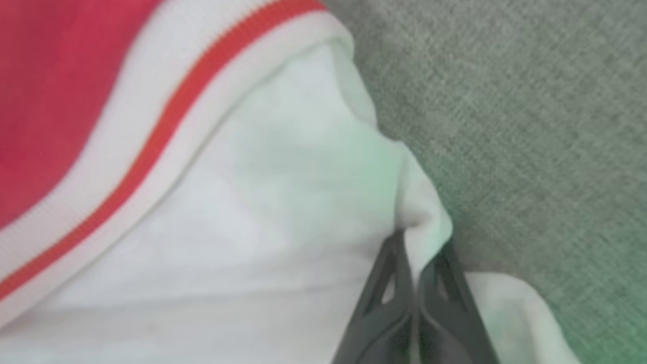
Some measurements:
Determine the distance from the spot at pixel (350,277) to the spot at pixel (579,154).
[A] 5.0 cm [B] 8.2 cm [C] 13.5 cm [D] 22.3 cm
A
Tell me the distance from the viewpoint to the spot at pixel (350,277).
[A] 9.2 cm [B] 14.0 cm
A
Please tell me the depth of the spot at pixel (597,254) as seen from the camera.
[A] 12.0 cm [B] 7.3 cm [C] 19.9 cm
B
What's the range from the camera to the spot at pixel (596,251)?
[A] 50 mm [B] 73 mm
B
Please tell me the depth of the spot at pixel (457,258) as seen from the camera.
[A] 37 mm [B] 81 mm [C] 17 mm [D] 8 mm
B
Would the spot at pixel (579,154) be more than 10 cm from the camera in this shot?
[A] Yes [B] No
B
